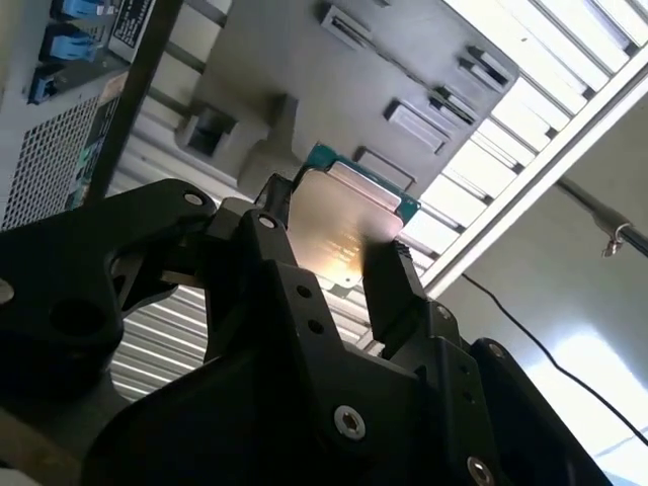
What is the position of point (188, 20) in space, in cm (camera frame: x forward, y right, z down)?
(29.9, -10.1, -16.7)

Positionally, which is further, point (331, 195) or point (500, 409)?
point (331, 195)

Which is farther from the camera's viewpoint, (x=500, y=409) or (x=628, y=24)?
(x=628, y=24)

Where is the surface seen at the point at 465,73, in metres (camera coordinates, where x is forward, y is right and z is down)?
(0.319, 0.114, -0.136)

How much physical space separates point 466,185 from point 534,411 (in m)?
0.319

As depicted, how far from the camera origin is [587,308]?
1.351 metres

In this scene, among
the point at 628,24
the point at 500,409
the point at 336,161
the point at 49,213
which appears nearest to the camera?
the point at 500,409

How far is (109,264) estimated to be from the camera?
0.075 m

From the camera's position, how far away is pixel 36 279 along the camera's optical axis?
6.4 centimetres

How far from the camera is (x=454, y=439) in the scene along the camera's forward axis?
0.070m

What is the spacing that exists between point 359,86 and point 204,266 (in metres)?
0.263

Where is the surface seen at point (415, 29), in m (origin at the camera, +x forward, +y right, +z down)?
(0.303, 0.070, -0.162)

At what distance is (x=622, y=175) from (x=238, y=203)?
1.555 metres

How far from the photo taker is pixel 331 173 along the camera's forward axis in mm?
130

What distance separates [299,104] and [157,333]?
1.059 feet

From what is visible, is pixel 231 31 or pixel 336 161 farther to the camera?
pixel 231 31

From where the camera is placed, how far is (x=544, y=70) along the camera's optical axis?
1.080 ft

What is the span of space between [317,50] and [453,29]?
0.345 ft

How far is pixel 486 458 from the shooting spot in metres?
0.070

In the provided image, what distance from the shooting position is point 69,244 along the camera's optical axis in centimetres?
7.3

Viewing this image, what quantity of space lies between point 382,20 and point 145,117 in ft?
0.684

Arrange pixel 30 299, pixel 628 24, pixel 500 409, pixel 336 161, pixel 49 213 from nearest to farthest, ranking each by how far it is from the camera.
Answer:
pixel 30 299 < pixel 500 409 < pixel 336 161 < pixel 49 213 < pixel 628 24

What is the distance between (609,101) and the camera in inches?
13.62
